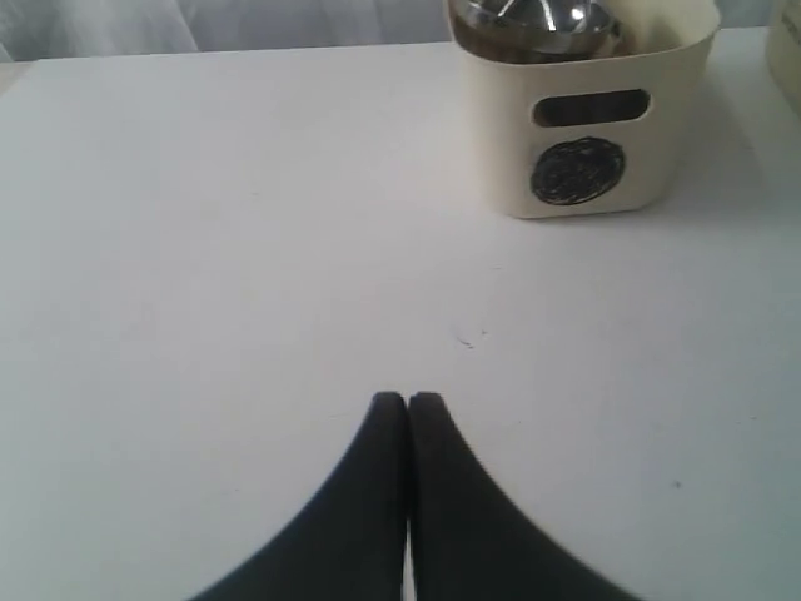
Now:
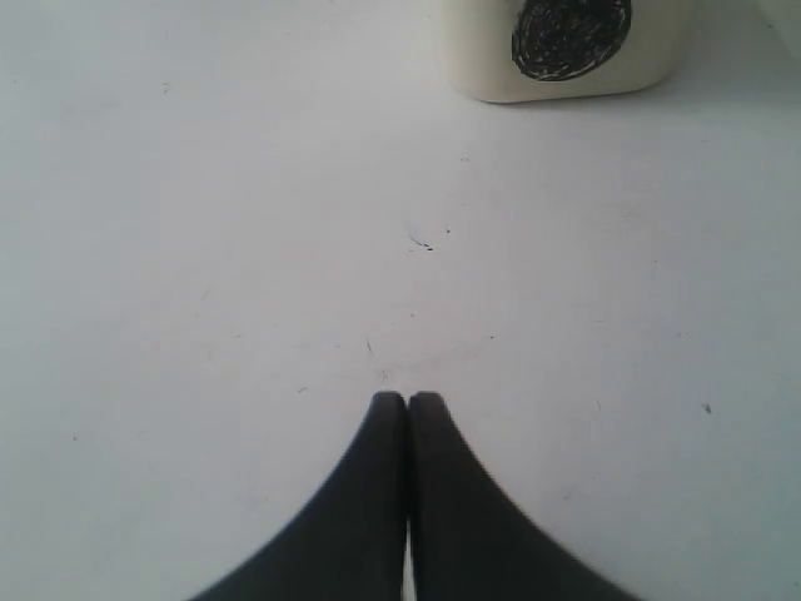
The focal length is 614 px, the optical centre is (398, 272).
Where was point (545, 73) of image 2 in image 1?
[558, 200]
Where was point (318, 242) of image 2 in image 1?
[386, 341]
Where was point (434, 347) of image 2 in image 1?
[476, 430]
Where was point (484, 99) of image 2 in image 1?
[514, 215]
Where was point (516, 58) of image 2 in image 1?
[535, 190]
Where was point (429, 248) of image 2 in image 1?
[471, 346]
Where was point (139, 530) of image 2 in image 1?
hidden
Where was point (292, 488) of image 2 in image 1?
hidden
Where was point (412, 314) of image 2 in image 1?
[459, 404]
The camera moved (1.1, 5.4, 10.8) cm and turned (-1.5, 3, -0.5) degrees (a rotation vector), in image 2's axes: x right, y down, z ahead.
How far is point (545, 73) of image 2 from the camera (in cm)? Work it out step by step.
Same point in image 1: (558, 200)
Lens distortion: small
Corrected for the turn = (558, 200) rotated by (1.5, -3, 0.5) degrees = (525, 186)
Parallax in y = 186 - 73 = 113 px
Pixels from centre = 186 - 272 = -86 px
Depth = (focal length * move down - pixels from centre * move ahead) / parallax = (614 * 5.4 - (-86) * 10.8) / 113 = (3315.6 - (-928.8)) / 113 = 4244.4 / 113 = 37.6 cm
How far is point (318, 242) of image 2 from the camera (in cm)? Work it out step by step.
Same point in image 1: (386, 341)
Lens distortion: small
Corrected for the turn = (386, 341) rotated by (1.5, -3, 0.5) degrees = (353, 325)
Parallax in y = 325 - 242 = 83 px
Pixels from centre = 325 - 272 = 53 px
Depth = (focal length * move down - pixels from centre * move ahead) / parallax = (614 * 5.4 - 53 * 10.8) / 83 = (3315.6 - 572.4) / 83 = 2743.2 / 83 = 33.1 cm
